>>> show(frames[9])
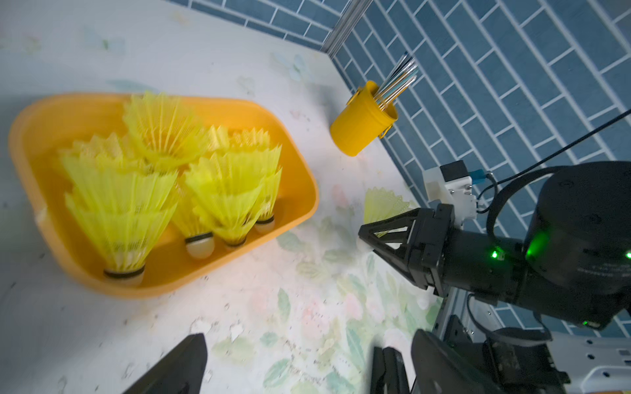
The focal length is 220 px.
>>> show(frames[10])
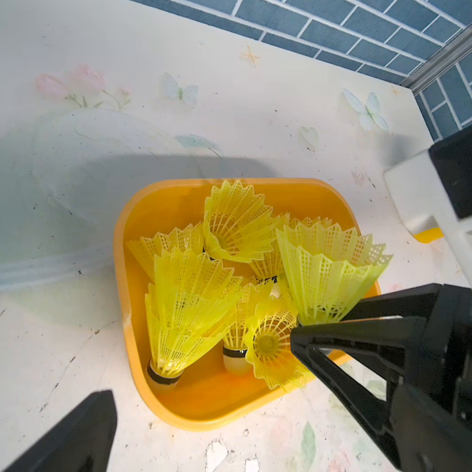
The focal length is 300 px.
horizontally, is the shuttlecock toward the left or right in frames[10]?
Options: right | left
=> right
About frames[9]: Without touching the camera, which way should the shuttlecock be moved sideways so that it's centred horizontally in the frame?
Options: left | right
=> right
